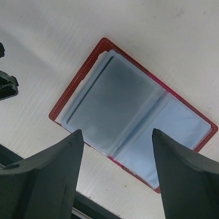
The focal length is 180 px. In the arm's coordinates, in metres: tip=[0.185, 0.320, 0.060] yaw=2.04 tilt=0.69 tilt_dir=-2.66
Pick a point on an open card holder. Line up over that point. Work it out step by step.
Open card holder: at (133, 119)
Going straight down, the gripper lands at: (118, 121)
Offset right in the image ≈ 0.016 m
Offset up in the image ≈ 0.003 m
Image right, in the arm's axes = (cos(yaw), sin(yaw)) = (cos(2.04), sin(2.04)) = (-0.452, 0.892)
Image up, in the arm's axes = (-sin(yaw), cos(yaw)) = (-0.892, -0.452)
Move = offset right × image right + offset up × image up = 0.016 × (-0.452, 0.892) + 0.003 × (-0.892, -0.452) = (-0.010, 0.013) m
Goal = tip + move = (0.185, 0.320) + (-0.010, 0.013) = (0.175, 0.333) m
Length of the move = √((-0.010)² + 0.013²) = 0.016 m
Lined up to begin with (within 0.02 m)? 0.016 < 0.02, so yes
